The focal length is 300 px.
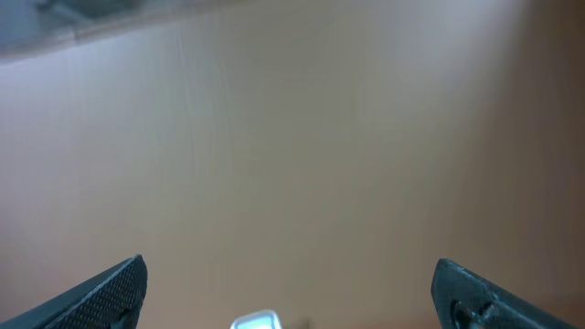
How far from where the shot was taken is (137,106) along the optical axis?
72.3 centimetres

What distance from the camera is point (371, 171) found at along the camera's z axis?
62.9 cm

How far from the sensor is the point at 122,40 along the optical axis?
0.741 m

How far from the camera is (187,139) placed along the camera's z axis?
0.700 m

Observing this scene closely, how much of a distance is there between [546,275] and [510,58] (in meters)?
0.440

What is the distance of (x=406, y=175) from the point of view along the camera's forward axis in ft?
2.027

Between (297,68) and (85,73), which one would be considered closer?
(297,68)

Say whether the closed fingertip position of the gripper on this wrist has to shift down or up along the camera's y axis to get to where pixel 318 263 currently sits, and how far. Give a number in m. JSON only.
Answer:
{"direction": "down", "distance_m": 0.180}

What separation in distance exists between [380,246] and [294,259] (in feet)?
0.606

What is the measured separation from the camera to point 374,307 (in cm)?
62.2

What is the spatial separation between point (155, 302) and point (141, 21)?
0.689 m

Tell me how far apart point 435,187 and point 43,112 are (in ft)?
3.159

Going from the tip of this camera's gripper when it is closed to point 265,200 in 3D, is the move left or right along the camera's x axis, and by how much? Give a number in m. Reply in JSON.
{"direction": "left", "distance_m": 0.053}

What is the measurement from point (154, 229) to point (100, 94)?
1.205ft

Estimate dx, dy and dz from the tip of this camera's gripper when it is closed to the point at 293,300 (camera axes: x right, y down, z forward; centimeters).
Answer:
(1.0, 26.4, 55.2)

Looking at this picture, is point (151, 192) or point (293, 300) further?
point (151, 192)

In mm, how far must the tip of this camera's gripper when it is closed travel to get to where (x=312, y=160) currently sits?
560

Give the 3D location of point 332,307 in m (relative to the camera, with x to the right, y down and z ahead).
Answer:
(0.092, 0.309, 0.635)

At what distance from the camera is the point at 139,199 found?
70.6 centimetres

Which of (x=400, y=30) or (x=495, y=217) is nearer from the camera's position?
(x=495, y=217)

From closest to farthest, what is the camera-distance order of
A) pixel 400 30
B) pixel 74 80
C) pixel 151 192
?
1. pixel 400 30
2. pixel 151 192
3. pixel 74 80

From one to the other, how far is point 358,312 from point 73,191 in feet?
2.416

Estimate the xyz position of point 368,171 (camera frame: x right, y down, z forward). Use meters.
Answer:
(0.168, 0.016, 0.630)

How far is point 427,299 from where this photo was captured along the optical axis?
0.606 meters

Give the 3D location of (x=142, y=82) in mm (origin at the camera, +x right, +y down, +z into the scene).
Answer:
(-364, -201, 727)

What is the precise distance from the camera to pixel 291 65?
68.1cm

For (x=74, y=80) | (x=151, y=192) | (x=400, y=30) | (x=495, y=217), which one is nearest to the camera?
(x=495, y=217)
